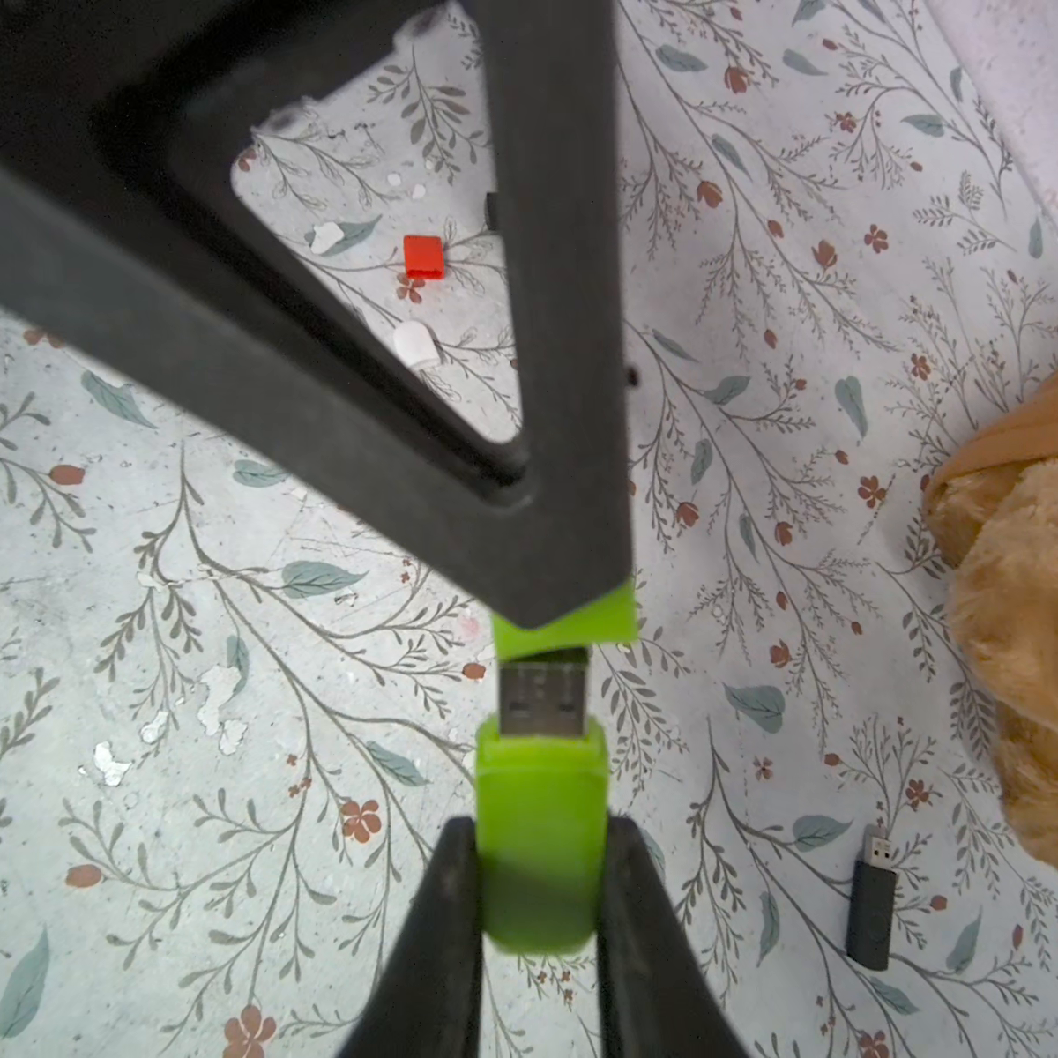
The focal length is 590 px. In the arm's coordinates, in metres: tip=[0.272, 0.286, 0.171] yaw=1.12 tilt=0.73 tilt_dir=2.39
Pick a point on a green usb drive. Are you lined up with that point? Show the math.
Green usb drive: at (540, 824)
Going straight down, the gripper lands at: (543, 855)
Offset right in the image: about -0.004 m
Offset up in the image: about 0.007 m
Image right, in the arm's axes = (cos(yaw), sin(yaw)) = (cos(1.12), sin(1.12)) = (0.436, 0.900)
Image up, in the arm's axes = (-sin(yaw), cos(yaw)) = (-0.900, 0.436)
Move = offset right * image right + offset up * image up = -0.004 * (0.436, 0.900) + 0.007 * (-0.900, 0.436) = (-0.008, -0.001) m
New position = tip + move = (0.272, 0.286) + (-0.008, -0.001) = (0.264, 0.285) m
Length of the move = sqrt((-0.008)^2 + (-0.001)^2) = 0.008 m
Lined up (within 0.02 m)? 0.008 < 0.02, so yes
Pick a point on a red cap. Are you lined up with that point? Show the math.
Red cap: at (423, 257)
Going straight down, the gripper lands at: (543, 855)
Offset right in the image: about -0.020 m
Offset up in the image: about 0.191 m
Image right, in the arm's axes = (cos(yaw), sin(yaw)) = (cos(1.12), sin(1.12)) = (0.436, 0.900)
Image up, in the arm's axes = (-sin(yaw), cos(yaw)) = (-0.900, 0.436)
Move = offset right * image right + offset up * image up = -0.020 * (0.436, 0.900) + 0.191 * (-0.900, 0.436) = (-0.181, 0.065) m
New position = tip + move = (0.272, 0.286) + (-0.181, 0.065) = (0.091, 0.351) m
Length of the move = sqrt((-0.181)^2 + 0.065^2) = 0.192 m
Lined up (within 0.02 m)? 0.192 >= 0.02, so no
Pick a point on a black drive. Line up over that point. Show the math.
Black drive: at (872, 901)
Going straight down, the gripper lands at: (543, 855)
Offset right in the image: about 0.195 m
Offset up in the image: about -0.069 m
Image right, in the arm's axes = (cos(yaw), sin(yaw)) = (cos(1.12), sin(1.12)) = (0.436, 0.900)
Image up, in the arm's axes = (-sin(yaw), cos(yaw)) = (-0.900, 0.436)
Move = offset right * image right + offset up * image up = 0.195 * (0.436, 0.900) + (-0.069) * (-0.900, 0.436) = (0.147, 0.145) m
New position = tip + move = (0.272, 0.286) + (0.147, 0.145) = (0.419, 0.431) m
Length of the move = sqrt(0.147^2 + 0.145^2) = 0.206 m
Lined up to begin with (within 0.02 m)? 0.206 >= 0.02, so no
